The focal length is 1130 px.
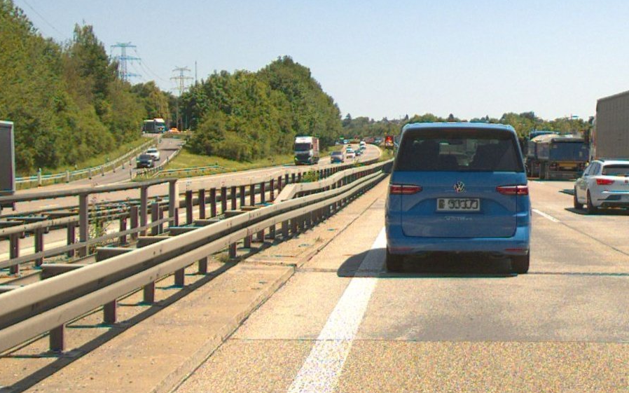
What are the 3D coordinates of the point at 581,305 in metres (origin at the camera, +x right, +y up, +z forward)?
(2.65, -1.04, 11.09)

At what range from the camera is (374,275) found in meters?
13.8

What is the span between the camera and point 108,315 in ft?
31.4

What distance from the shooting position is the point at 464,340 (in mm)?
9096

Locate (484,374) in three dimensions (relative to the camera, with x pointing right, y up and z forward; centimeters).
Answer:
(116, -116, 772)

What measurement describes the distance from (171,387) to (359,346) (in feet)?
6.38

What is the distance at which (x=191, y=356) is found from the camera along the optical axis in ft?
26.7

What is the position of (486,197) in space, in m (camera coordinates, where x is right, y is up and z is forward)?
(2.09, -0.02, 13.69)

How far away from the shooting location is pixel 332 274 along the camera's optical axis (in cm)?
1390

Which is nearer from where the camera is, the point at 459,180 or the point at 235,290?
the point at 235,290

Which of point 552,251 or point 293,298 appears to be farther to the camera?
point 552,251

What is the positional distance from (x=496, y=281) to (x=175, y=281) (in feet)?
11.9

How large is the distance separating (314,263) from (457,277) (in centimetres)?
241

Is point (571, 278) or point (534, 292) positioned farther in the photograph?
point (571, 278)

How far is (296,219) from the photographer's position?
873 inches

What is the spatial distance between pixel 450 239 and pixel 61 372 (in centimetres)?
693

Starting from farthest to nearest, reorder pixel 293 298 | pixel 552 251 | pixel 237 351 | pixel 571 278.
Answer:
pixel 552 251, pixel 571 278, pixel 293 298, pixel 237 351

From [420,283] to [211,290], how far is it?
255cm

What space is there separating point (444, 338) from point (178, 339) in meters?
2.15

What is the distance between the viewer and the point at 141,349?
8.33 meters

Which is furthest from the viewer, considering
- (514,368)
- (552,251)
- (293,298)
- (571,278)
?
(552,251)

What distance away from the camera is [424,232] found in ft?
45.1

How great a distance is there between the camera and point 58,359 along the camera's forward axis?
8.00m
